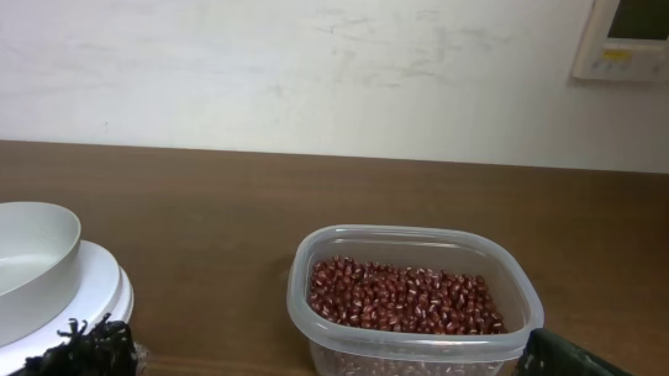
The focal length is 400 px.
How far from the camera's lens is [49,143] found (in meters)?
0.621

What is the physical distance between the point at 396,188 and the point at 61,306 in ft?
1.313

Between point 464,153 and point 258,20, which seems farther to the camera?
point 464,153

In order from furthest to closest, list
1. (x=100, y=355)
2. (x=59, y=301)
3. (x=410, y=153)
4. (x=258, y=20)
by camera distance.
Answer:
(x=410, y=153) > (x=258, y=20) > (x=59, y=301) > (x=100, y=355)

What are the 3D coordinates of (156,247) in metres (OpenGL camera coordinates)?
(-0.181, -0.060, -0.403)

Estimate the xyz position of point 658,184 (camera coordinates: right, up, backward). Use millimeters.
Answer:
(500, 6, -615)

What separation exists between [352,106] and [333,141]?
0.061m

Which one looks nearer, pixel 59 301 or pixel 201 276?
pixel 59 301

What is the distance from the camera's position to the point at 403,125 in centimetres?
61.4

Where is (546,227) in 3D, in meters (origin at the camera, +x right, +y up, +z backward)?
(0.256, -0.048, -0.483)

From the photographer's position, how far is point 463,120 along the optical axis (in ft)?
2.003

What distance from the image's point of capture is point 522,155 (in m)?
0.639

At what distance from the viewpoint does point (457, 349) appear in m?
0.221

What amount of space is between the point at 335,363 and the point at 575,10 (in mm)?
559

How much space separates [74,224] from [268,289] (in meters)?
0.161

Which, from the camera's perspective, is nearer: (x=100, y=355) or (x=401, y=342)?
(x=100, y=355)

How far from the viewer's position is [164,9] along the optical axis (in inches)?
21.20

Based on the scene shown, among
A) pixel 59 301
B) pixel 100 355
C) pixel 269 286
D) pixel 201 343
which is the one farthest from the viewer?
pixel 269 286

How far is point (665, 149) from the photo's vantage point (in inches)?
25.08

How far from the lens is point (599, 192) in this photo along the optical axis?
22.67 inches

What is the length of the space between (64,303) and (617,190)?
0.686 m

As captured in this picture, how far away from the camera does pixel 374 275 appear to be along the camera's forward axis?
0.990 feet

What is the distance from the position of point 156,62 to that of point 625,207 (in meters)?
0.681
